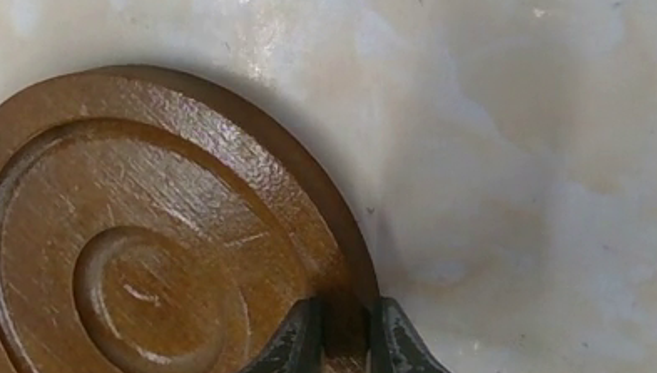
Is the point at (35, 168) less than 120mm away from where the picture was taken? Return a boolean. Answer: false
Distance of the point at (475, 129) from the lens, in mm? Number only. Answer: 135
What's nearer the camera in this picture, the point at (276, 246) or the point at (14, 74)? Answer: point at (276, 246)
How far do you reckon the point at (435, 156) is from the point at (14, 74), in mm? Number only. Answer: 101
